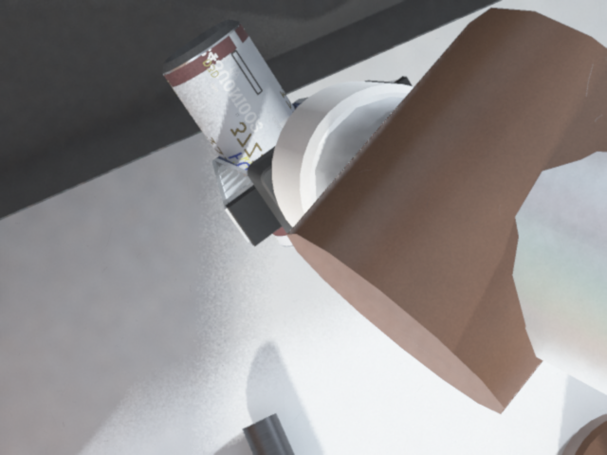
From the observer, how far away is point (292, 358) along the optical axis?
63.8 centimetres

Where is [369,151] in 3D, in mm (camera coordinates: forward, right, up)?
(256, 19, 22)

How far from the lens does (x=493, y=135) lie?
9.26 inches

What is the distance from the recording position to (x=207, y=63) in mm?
476

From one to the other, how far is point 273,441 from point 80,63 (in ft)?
0.935

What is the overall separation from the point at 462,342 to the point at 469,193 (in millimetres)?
39

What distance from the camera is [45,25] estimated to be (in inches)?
19.56

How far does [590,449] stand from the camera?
592 mm

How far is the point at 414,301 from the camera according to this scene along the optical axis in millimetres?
226

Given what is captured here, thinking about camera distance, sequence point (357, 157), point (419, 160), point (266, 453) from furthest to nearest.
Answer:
point (266, 453)
point (357, 157)
point (419, 160)

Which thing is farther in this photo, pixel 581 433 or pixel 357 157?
pixel 581 433

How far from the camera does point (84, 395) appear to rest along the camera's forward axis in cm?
63.5

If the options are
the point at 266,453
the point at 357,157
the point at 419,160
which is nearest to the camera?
the point at 419,160

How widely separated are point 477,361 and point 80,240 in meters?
0.476

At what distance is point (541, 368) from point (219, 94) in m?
0.321

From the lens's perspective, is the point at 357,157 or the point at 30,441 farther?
the point at 30,441

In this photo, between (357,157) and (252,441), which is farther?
(252,441)

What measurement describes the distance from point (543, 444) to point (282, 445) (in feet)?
0.621

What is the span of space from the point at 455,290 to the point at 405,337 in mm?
50

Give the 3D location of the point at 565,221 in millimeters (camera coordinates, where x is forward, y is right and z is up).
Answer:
(222, 67, 2)

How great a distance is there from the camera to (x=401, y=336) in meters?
0.275

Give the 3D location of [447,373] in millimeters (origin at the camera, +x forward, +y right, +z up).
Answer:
(271, 45, -45)

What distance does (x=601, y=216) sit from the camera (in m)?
0.218
